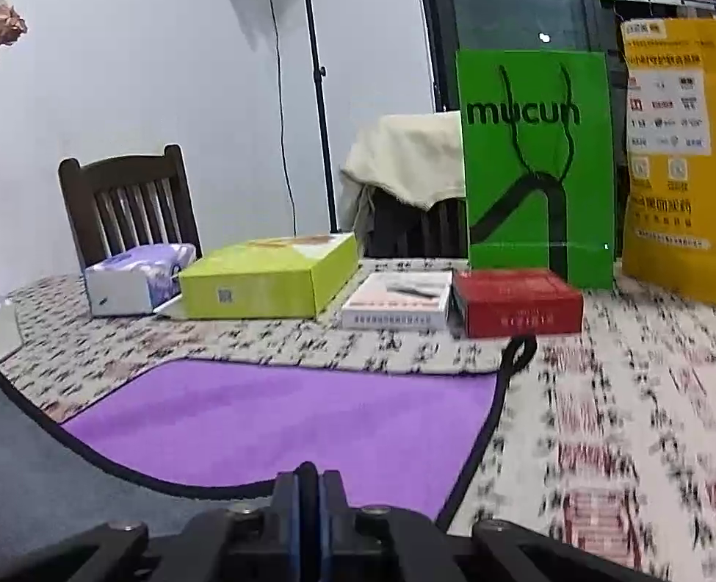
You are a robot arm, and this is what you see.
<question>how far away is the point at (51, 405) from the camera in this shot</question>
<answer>approx. 39.0 centimetres</answer>
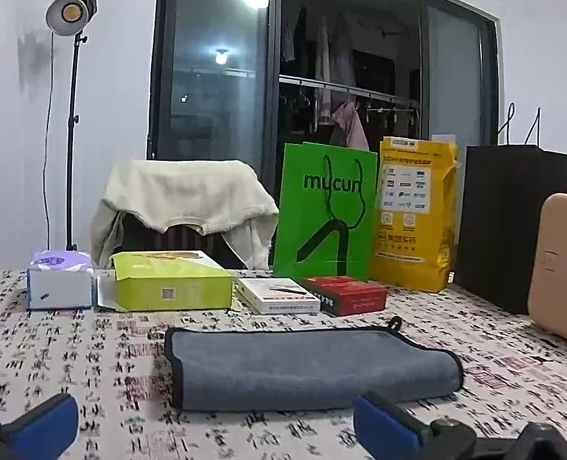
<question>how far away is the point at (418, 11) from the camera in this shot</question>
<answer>approx. 258.9 centimetres</answer>
